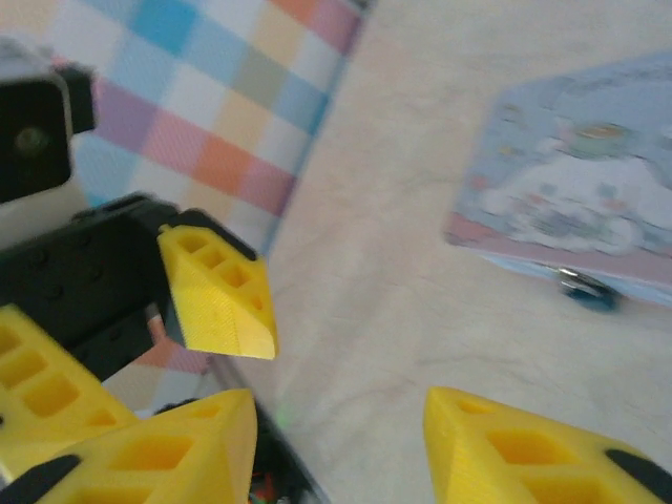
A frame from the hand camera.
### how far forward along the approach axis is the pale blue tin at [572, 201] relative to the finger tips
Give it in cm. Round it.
roughly 16 cm

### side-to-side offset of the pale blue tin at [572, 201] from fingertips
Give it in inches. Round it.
5 in to the right

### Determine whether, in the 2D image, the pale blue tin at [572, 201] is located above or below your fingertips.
above

